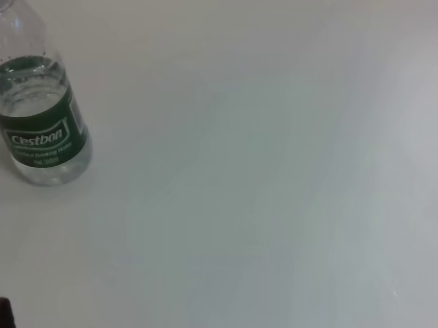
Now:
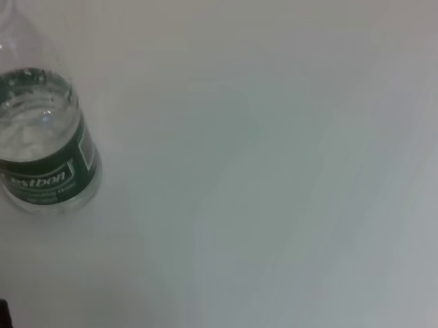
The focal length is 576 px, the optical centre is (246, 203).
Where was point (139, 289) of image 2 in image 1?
[134, 218]
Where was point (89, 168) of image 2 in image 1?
[81, 132]
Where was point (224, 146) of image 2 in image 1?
[190, 111]
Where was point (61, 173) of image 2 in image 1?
[59, 130]
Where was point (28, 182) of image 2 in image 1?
[32, 140]
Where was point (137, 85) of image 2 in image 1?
[113, 81]
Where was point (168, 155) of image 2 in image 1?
[144, 124]
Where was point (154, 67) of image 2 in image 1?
[125, 67]
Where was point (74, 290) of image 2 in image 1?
[80, 227]
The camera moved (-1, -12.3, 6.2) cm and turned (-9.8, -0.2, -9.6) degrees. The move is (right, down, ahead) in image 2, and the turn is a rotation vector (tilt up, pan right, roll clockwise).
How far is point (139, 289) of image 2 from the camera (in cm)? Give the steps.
Match in image 1: (134, 218)
Lens distortion: small
Without the rotation = (134, 218) rotated by (9.8, 0.2, 9.6) degrees = (142, 100)
Disparity in y = 100 - 289 = -189 px
Pixels from centre = 100 - 203 = -103 px
Depth = (focal length * move down - pixels from centre * move ahead) / disparity = (576 * (-12.3) - (-103) * 6.2) / (-189) = (-7084.8 - (-638.6)) / (-189) = -6446.2 / (-189) = 34.1 cm
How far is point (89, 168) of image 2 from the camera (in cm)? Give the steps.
Match in image 1: (81, 132)
Lens distortion: small
Without the rotation = (81, 132) rotated by (9.8, 0.2, 9.6) degrees = (100, 1)
Disparity in y = 1 - 168 = -167 px
Pixels from centre = 1 - 203 = -202 px
Depth = (focal length * move down - pixels from centre * move ahead) / disparity = (576 * (-12.3) - (-202) * 6.2) / (-167) = (-7084.8 - (-1252.4)) / (-167) = -5832.4 / (-167) = 34.9 cm
